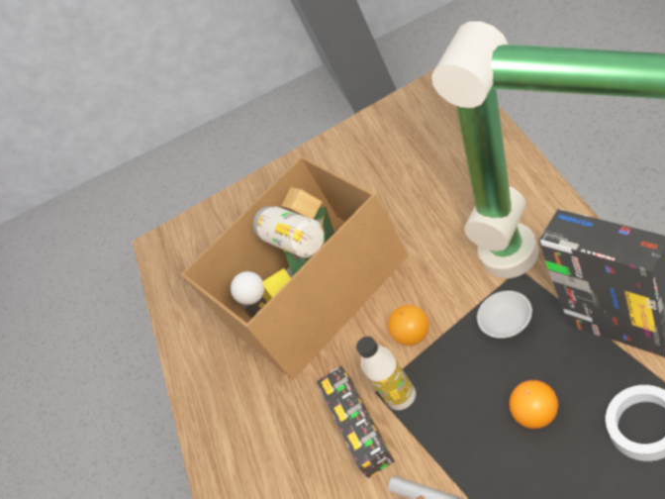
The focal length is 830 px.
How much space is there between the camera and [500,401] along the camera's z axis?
4.044ft

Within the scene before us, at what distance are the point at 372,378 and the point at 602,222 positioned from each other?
40.0 cm

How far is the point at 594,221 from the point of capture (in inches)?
43.17

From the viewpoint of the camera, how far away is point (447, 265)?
4.695 ft

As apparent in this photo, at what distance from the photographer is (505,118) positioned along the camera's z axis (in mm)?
1598

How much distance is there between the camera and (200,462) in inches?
54.46

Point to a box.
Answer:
(615, 280)

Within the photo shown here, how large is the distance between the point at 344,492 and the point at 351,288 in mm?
343

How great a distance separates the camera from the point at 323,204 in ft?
5.157

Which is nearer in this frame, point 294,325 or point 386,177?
point 294,325

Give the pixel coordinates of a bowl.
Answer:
(505,314)

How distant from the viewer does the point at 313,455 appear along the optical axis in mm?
1305

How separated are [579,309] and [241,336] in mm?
587

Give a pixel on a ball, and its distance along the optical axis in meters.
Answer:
(247,288), 1.360 meters

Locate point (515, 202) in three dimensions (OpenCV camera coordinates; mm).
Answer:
(286, -74, 1294)

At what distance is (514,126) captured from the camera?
1576mm

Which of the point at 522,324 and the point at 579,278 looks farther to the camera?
the point at 522,324

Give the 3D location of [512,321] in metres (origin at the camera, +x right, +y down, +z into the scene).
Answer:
(0.284, 0.114, 1.305)

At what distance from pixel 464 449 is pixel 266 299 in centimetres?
42.9
